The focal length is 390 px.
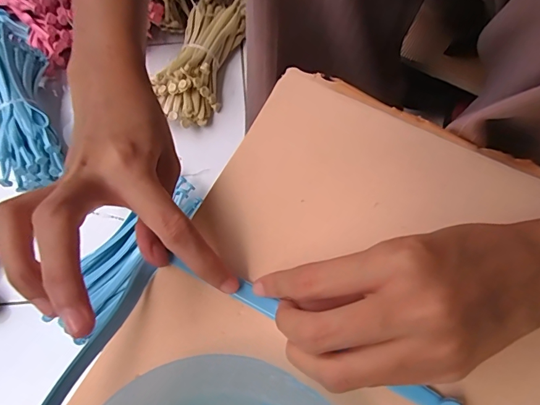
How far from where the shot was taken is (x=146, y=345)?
7.47 inches

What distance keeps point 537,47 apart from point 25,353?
61.6 cm

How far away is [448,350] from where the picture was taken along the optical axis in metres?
0.14

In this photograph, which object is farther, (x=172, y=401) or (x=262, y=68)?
(x=262, y=68)

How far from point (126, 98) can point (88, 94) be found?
26 millimetres

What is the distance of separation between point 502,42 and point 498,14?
14mm

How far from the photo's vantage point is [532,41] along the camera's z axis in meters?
0.21

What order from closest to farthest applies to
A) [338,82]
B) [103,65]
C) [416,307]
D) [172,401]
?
[416,307], [172,401], [103,65], [338,82]

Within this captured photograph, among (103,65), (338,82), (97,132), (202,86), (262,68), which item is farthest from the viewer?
(202,86)

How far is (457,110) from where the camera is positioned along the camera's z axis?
1.779ft

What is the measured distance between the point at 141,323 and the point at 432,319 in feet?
0.46

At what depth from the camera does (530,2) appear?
0.666ft

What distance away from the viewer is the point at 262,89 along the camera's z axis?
31.5 cm

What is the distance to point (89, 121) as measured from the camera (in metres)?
0.21

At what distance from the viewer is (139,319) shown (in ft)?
0.65

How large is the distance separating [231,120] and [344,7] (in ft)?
1.03

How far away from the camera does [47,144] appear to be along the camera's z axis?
0.50 m

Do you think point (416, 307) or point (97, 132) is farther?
point (97, 132)

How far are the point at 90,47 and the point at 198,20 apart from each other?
38.6 cm

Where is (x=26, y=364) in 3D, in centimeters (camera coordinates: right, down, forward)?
(-33.2, 22.1, 49.9)

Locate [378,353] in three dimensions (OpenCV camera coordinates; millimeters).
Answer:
(42, 59, 144)

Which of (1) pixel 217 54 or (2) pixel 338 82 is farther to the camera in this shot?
(1) pixel 217 54

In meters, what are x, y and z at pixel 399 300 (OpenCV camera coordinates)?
(0.048, 0.037, 0.142)
